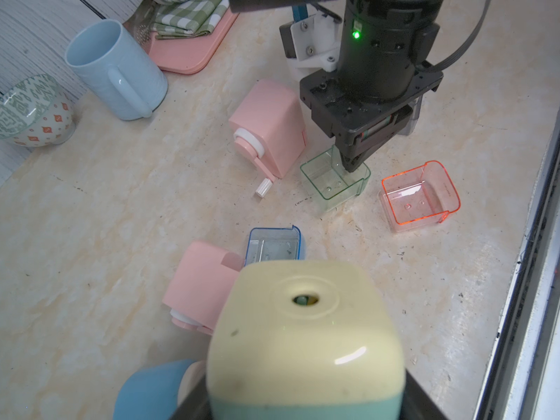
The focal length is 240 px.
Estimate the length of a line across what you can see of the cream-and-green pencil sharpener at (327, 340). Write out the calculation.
Physical span ≈ 4.7 cm
Edges: (211, 340), (399, 340)
Span in the image = 399 − 211 = 188 px
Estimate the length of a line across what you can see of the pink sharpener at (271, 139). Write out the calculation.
Physical span ≈ 8.3 cm
Edges: (235, 111), (296, 159)
Span in the image = √((296 − 235)² + (159 − 111)²) = 78 px
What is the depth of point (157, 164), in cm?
33.1
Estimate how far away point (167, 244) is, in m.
0.283
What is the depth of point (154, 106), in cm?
36.6
